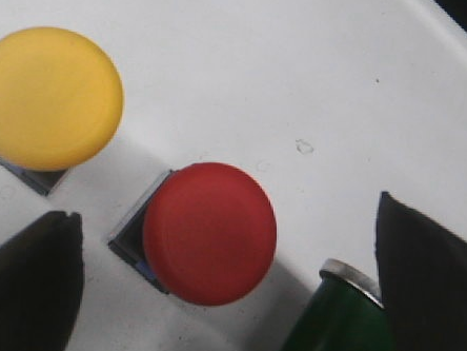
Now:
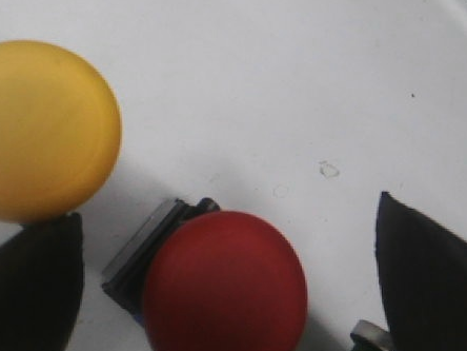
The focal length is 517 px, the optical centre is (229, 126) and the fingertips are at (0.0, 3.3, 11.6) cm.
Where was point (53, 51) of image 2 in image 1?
[67, 34]
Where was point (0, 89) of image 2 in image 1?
[27, 64]
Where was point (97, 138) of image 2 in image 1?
[104, 104]
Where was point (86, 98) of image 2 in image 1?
[95, 72]
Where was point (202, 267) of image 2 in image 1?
[190, 204]
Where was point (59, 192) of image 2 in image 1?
[72, 147]
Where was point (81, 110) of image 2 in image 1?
[91, 81]
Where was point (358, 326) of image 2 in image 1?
[325, 263]
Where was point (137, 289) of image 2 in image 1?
[138, 238]
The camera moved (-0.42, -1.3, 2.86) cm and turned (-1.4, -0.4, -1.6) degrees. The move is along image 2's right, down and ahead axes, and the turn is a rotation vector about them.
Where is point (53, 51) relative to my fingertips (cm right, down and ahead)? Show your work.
Match in image 1: (67, 34)
Lens distortion: small
Corrected for the turn = (67, 34) rotated by (1.4, 0.4, 1.6) degrees = (73, 17)
Parallax in y = 17 - 51 = -34 px
Pixels from centre = 17 - 126 = -109 px
Depth = (focal length * move down - pixels from centre * move ahead) / parallax = (517 * (-1.3) - (-109) * 2.86) / (-34) = (-672.1 - (-311.74)) / (-34) = -360.36 / (-34) = 10.6 cm
Right of the camera = (x - centre x) * depth / focal length = (53 - 229) * 10.6 / 517 = -3.6 cm
Down from the camera = (y - centre y) * depth / focal length = (51 - 126) * 10.6 / 517 = -1.5 cm
From the fingertips = (right, down, depth) - fingertips = (-3.6, -1.5, 10.6) - (0.0, 3.3, 11.6) = (-3.6, -4.8, -1.0) cm
Between the fingers? no
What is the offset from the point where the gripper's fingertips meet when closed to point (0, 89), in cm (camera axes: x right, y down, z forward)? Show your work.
Match in image 1: (27, 64)
Lens distortion: small
Corrected for the turn = (27, 64) rotated by (1.4, 0.4, 1.6) degrees = (32, 46)
Parallax in y = 46 - 89 = -43 px
Pixels from centre = 46 - 126 = -80 px
Depth = (focal length * move down - pixels from centre * move ahead) / parallax = (517 * (-1.3) - (-80) * 2.86) / (-43) = (-672.1 - (-228.8)) / (-43) = -443.3 / (-43) = 10.3 cm
Right of the camera = (x - centre x) * depth / focal length = (0 - 229) * 10.3 / 517 = -4.6 cm
Down from the camera = (y - centre y) * depth / focal length = (89 - 126) * 10.3 / 517 = -0.7 cm
From the fingertips = (right, down, depth) - fingertips = (-4.6, -0.7, 10.3) - (0.0, 3.3, 11.6) = (-4.6, -4.0, -1.3) cm
Between the fingers? no
